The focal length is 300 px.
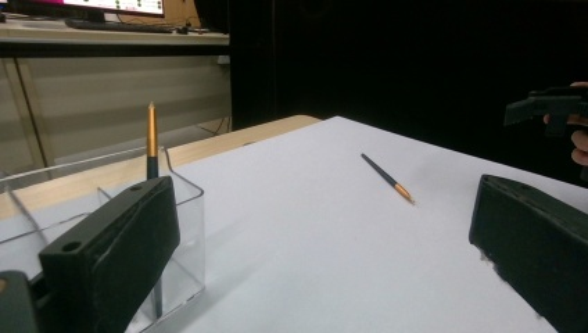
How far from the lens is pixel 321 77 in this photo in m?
1.445

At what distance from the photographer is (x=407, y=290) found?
0.252 metres

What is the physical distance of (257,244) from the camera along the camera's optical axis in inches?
11.16

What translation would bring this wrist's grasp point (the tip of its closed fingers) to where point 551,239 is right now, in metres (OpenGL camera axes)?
(0.046, -0.008, 0.049)

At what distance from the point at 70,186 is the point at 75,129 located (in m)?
1.396

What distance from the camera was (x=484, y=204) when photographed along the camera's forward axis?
83 millimetres

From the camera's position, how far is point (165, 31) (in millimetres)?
1616

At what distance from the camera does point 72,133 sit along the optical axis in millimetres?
1297

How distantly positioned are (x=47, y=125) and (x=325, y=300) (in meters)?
1.440

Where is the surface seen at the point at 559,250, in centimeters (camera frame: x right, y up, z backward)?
(5.6, -1.8, -6.3)

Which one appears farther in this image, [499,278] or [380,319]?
[499,278]

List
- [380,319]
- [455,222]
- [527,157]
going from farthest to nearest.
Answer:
[527,157]
[455,222]
[380,319]

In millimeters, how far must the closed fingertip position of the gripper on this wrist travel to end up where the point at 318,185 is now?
290

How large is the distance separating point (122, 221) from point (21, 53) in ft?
3.354

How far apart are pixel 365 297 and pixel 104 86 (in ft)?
4.933

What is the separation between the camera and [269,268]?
0.259m

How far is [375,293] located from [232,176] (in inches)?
9.08

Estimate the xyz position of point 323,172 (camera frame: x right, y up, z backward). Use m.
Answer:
(0.043, -0.009, -0.439)

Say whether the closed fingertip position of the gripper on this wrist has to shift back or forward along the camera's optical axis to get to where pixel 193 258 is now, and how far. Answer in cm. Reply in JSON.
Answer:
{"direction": "forward", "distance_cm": 9.4}

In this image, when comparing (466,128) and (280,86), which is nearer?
(466,128)

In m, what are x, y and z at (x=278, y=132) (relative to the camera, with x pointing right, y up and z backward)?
(-0.034, 0.071, -0.630)

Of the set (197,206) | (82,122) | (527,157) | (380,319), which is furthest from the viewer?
(82,122)

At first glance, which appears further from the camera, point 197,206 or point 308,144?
point 308,144

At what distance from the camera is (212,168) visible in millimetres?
413

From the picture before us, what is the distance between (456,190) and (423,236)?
14.4 centimetres

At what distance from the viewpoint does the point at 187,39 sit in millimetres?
1489

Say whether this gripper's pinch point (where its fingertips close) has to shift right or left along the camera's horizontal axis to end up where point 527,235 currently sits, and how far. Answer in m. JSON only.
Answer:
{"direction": "right", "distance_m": 0.045}
